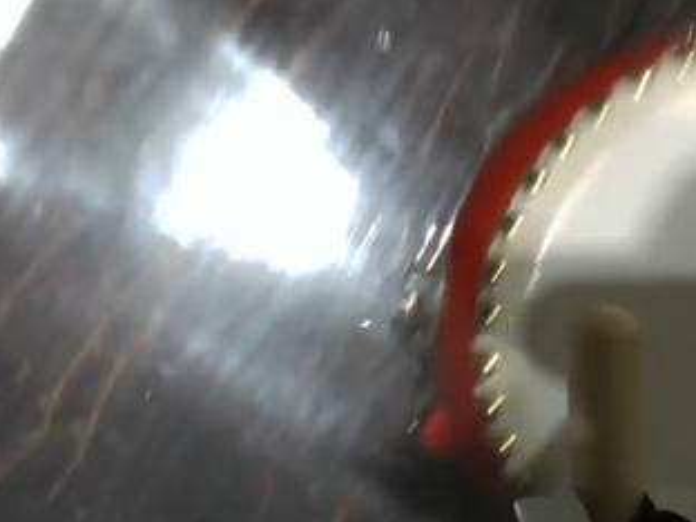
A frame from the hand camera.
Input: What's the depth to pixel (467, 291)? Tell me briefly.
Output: The scene depth at pixel (467, 291) is 28.7 cm.
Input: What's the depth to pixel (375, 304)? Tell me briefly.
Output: The scene depth at pixel (375, 304) is 38.2 cm.
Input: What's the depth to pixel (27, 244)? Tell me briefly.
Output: The scene depth at pixel (27, 244) is 38.6 cm.
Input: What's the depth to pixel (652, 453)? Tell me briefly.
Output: The scene depth at pixel (652, 453) is 26.9 cm.
